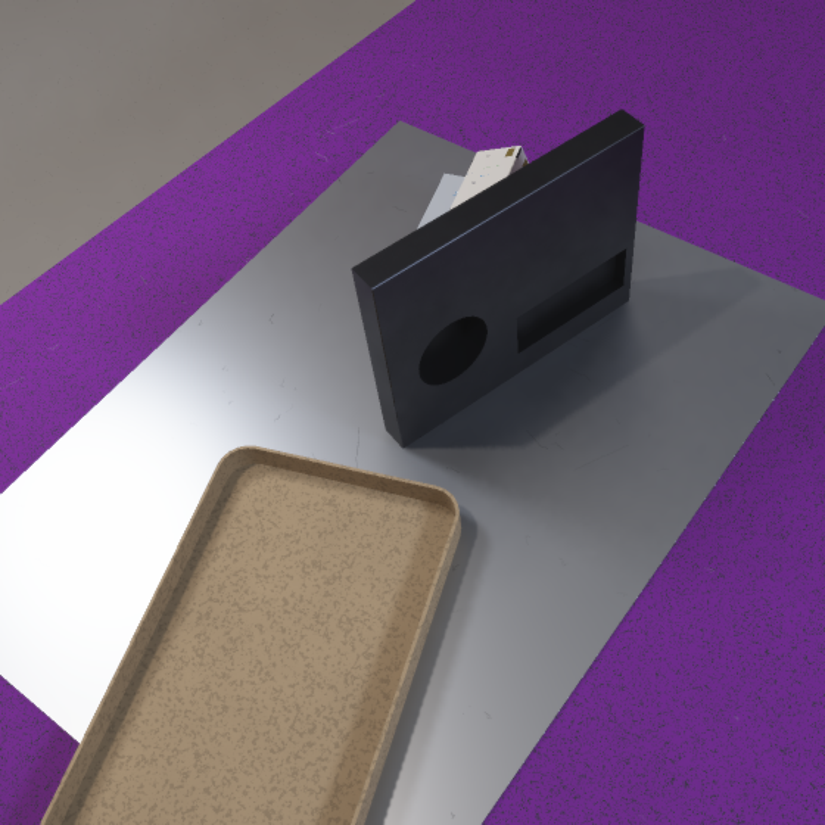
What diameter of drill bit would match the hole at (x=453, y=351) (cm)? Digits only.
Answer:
5.4
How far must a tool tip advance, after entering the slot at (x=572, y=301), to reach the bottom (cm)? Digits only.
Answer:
0.9
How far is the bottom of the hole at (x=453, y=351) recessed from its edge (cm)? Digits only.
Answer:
1.9
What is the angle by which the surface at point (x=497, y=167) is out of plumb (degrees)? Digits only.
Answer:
69
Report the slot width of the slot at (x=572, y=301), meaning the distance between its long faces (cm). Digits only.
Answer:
3.7
